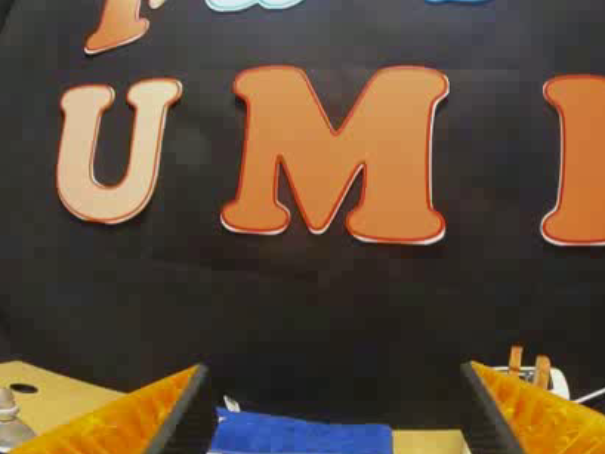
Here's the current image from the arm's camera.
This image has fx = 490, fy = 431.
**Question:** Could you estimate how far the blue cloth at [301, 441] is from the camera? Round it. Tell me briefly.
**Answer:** Approximately 62 cm.

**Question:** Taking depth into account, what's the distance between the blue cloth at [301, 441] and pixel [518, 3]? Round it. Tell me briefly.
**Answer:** About 85 cm, straight-line.

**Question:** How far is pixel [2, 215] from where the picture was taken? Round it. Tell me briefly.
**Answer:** Roughly 86 cm.

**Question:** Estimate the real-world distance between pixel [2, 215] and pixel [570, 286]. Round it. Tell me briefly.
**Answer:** About 106 cm, straight-line.

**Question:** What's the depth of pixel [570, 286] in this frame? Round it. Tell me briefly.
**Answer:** It's roughly 60 cm from the lens.

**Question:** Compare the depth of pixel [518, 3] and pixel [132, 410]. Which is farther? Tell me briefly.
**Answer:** Probably pixel [518, 3].

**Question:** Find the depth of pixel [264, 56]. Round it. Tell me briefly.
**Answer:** Estimated at 76 cm.

